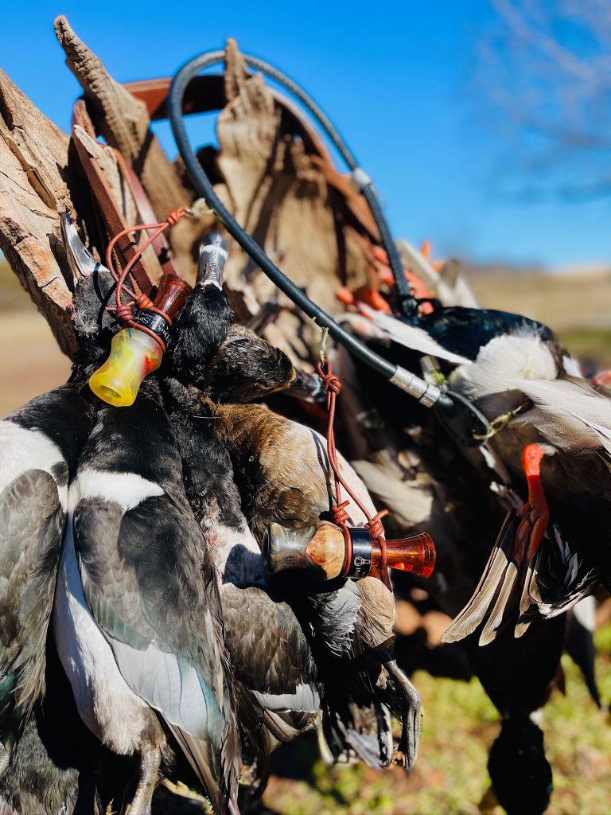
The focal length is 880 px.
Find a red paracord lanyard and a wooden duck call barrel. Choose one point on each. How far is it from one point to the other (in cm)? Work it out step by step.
Red paracord lanyard: at (340, 481), depth ≈ 68.9 cm
Wooden duck call barrel: at (341, 553), depth ≈ 63.2 cm
Difference in the image plane ≈ 4.7 cm
Depth difference = 68.9 − 63.2 = 5.7 cm
Distance = √(difference in the image plane² + depth difference²) = √(4.7² + 5.7²) = 7.4 cm
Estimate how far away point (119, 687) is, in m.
0.60
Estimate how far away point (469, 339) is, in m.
0.80
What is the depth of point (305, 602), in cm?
67.8
